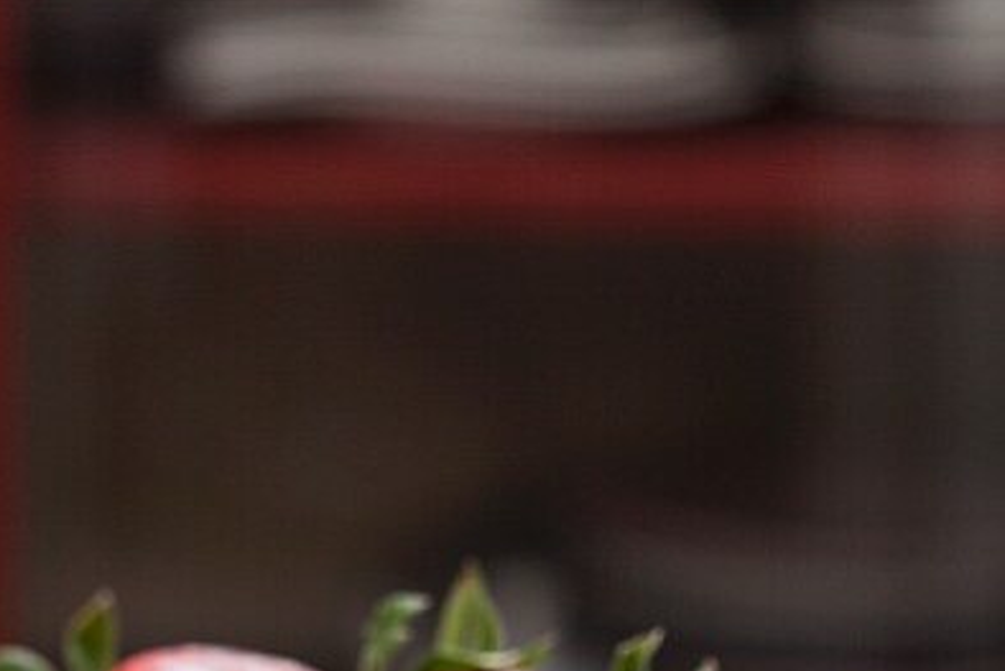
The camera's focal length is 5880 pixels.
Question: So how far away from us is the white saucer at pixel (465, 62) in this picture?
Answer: around 1.6 metres

